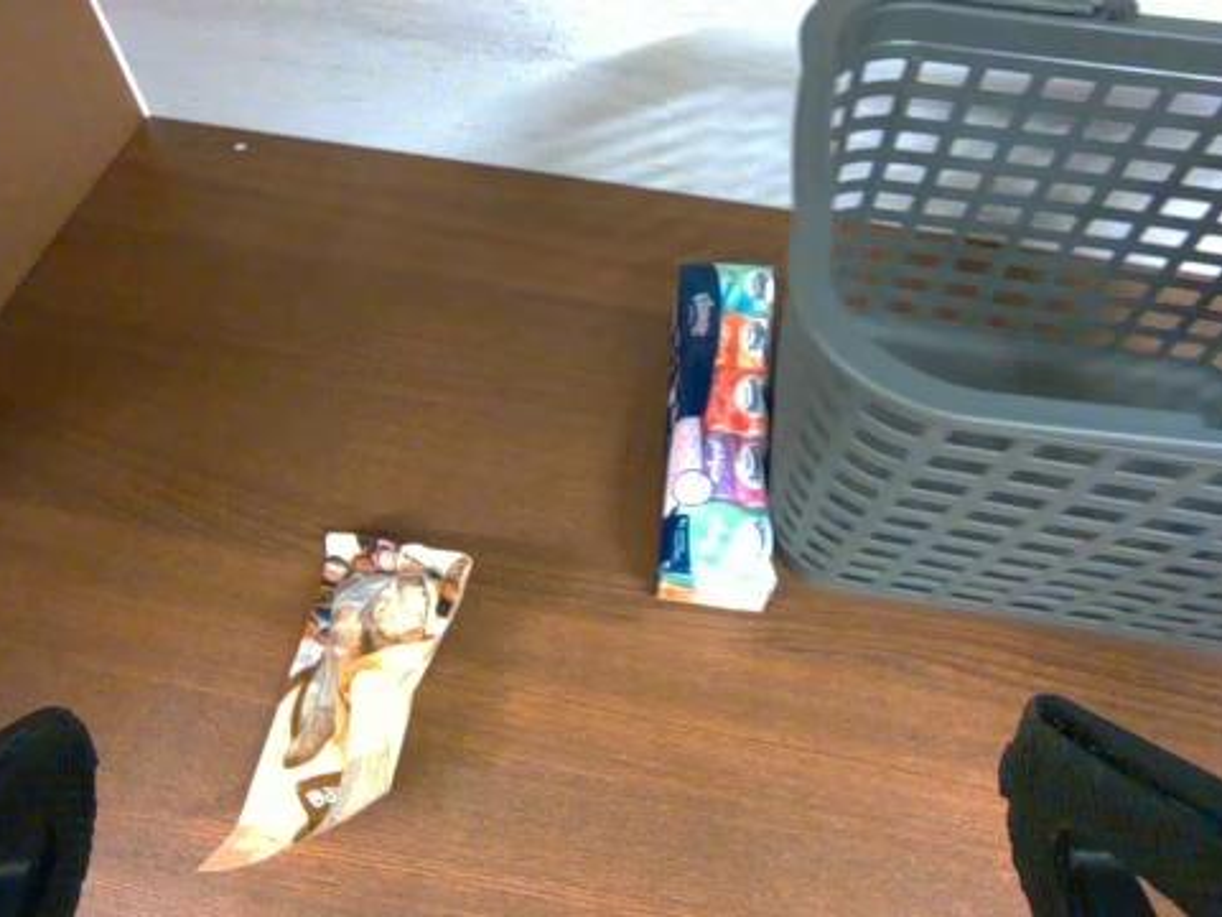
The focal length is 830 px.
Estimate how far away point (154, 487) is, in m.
0.594
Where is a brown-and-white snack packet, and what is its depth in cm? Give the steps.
Pixel: (390, 584)
Endpoints: (286, 847), (402, 545)
Apparent size = √((402 - 286)² + (847 - 545)²) = 324 px
Actual size ≈ 18.2 cm
Depth = focal length × actual size / apparent size = 830 × 18.2 / 324 = 46.6 cm
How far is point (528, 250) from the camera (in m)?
0.726
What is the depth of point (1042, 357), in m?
0.636
